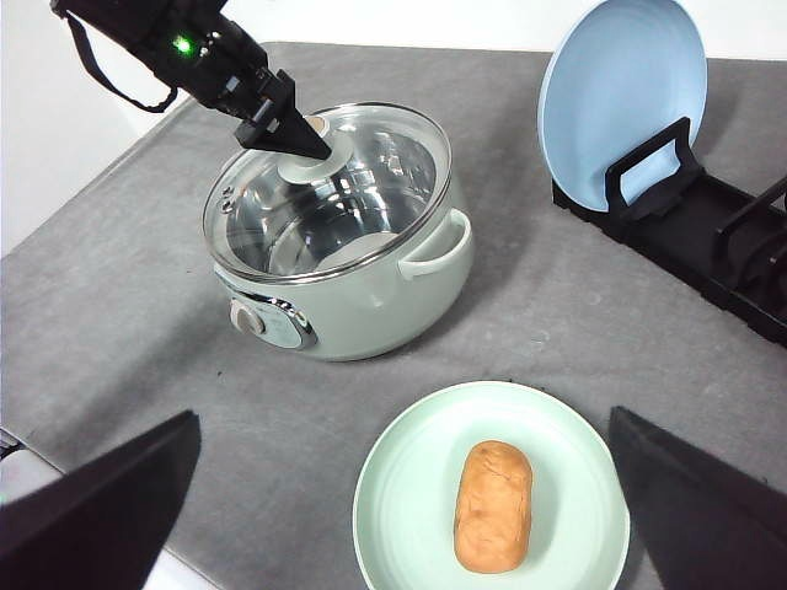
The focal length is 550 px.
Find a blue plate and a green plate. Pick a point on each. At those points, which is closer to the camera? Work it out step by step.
Blue plate: at (627, 73), depth ~ 54.4 cm
Green plate: at (408, 482), depth ~ 45.0 cm
Depths: 45.0 < 54.4
Closer to the camera: green plate
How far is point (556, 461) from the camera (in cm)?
43.3
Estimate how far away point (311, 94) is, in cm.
91.3
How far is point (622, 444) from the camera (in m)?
0.110
